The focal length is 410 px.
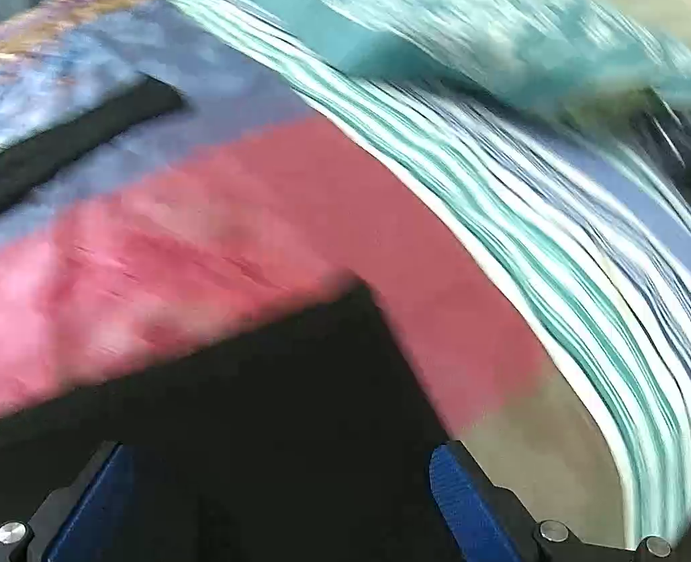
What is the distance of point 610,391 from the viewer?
172 mm

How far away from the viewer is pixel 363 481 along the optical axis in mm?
148

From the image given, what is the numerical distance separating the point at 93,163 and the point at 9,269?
0.112 meters

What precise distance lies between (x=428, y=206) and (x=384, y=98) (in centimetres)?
14.1

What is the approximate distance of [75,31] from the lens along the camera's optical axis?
56.2 centimetres

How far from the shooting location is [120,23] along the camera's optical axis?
55.4 centimetres

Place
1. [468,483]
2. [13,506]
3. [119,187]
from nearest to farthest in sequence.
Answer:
1. [468,483]
2. [13,506]
3. [119,187]

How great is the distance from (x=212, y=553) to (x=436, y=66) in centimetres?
37.8

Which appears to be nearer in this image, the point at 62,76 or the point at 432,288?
the point at 432,288

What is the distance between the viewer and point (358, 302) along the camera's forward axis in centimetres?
20.0

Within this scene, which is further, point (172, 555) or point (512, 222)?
point (512, 222)

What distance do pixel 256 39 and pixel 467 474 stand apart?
500 mm

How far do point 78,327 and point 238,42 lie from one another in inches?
15.84

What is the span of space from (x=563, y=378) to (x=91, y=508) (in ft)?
0.638

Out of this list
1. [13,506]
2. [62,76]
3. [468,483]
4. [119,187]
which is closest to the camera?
[468,483]

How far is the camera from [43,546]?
50 millimetres

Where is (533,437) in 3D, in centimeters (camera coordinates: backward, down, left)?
(-15.8, 6.4, -8.4)

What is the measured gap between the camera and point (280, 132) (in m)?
0.298

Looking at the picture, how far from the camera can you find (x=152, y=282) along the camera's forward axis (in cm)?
20.3

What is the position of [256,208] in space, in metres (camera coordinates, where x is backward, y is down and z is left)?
(-0.240, -0.043, 0.052)

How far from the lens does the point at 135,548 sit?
0.390 ft

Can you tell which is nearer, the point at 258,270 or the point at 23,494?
the point at 23,494

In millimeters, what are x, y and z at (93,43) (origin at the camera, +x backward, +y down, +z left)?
(-494, -398, 373)
